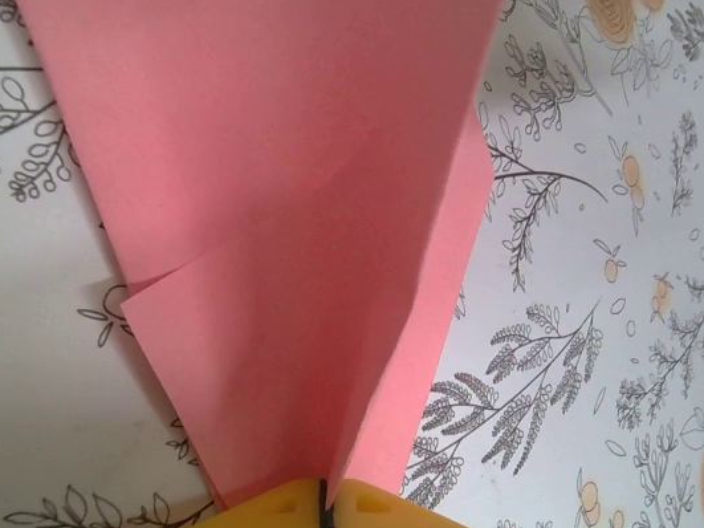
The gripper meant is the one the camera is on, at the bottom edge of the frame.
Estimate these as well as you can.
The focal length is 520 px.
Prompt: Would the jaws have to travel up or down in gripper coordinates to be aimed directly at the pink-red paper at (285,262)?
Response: Up

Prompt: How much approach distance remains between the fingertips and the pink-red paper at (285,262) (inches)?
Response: Approx. 0.8 inches

